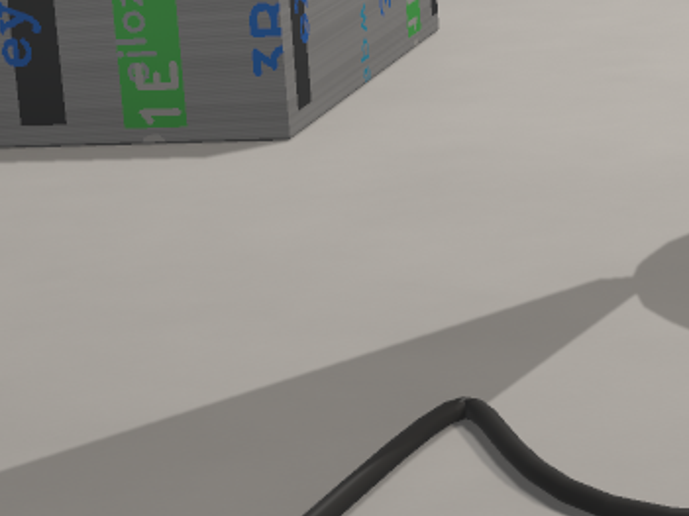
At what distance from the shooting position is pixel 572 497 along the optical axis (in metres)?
0.355

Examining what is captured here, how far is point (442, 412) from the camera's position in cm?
39.6

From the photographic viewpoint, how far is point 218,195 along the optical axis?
593mm

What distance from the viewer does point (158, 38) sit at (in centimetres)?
65.7

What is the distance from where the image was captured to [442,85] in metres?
0.722

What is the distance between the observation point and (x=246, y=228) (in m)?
0.555

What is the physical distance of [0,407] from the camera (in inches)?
16.89

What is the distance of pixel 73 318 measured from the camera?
0.486 metres
